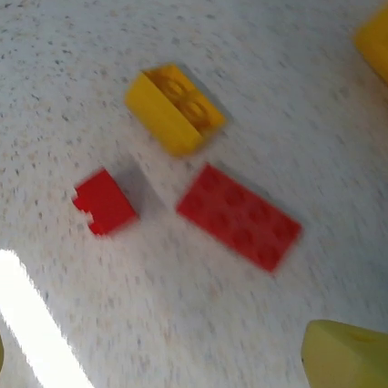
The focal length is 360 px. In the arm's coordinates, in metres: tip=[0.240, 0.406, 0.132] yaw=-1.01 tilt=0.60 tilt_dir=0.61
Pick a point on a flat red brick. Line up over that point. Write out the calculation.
Flat red brick: at (238, 216)
Spot straight below the gripper: (157, 293)
Gap right in the picture ~ 0.044 m
Gap up in the picture ~ 0.042 m
Picture right, in the arm's axes = (cos(yaw), sin(yaw)) = (cos(-1.01), sin(-1.01)) = (0.532, -0.847)
Picture up, in the arm's axes = (-sin(yaw), cos(yaw)) = (0.847, 0.532)
Move = gap right * picture right + gap up * picture up = 0.044 * (0.532, -0.847) + 0.042 * (0.847, 0.532) = (0.059, -0.015) m
Target = tip + move = (0.240, 0.406) + (0.059, -0.015) = (0.299, 0.391) m
Length of the move = sqrt(0.059**2 + (-0.015)**2) = 0.061 m
Already lined up (within 0.02 m)? 0.061 >= 0.02, so no
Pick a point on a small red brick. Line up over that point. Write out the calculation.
Small red brick: at (104, 202)
Spot straight below the gripper: (157, 293)
Gap right in the picture ~ -0.026 m
Gap up in the picture ~ 0.048 m
Picture right, in the arm's axes = (cos(yaw), sin(yaw)) = (cos(-1.01), sin(-1.01)) = (0.532, -0.847)
Picture up, in the arm's axes = (-sin(yaw), cos(yaw)) = (0.847, 0.532)
Move = gap right * picture right + gap up * picture up = -0.026 * (0.532, -0.847) + 0.048 * (0.847, 0.532) = (0.027, 0.048) m
Target = tip + move = (0.240, 0.406) + (0.027, 0.048) = (0.267, 0.454) m
Length of the move = sqrt(0.027**2 + 0.048**2) = 0.055 m
Already lined up (within 0.02 m)? 0.055 >= 0.02, so no
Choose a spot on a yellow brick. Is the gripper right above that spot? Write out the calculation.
Yellow brick: at (174, 107)
Spot straight below the gripper: (157, 293)
Gap right in the picture ~ 0.010 m
Gap up in the picture ~ 0.095 m
Picture right, in the arm's axes = (cos(yaw), sin(yaw)) = (cos(-1.01), sin(-1.01)) = (0.532, -0.847)
Picture up, in the arm's axes = (-sin(yaw), cos(yaw)) = (0.847, 0.532)
Move = gap right * picture right + gap up * picture up = 0.010 * (0.532, -0.847) + 0.095 * (0.847, 0.532) = (0.086, 0.042) m
Target = tip + move = (0.240, 0.406) + (0.086, 0.042) = (0.326, 0.448) m
Length of the move = sqrt(0.086**2 + 0.042**2) = 0.096 m
Lined up (within 0.02 m)? 0.096 >= 0.02, so no
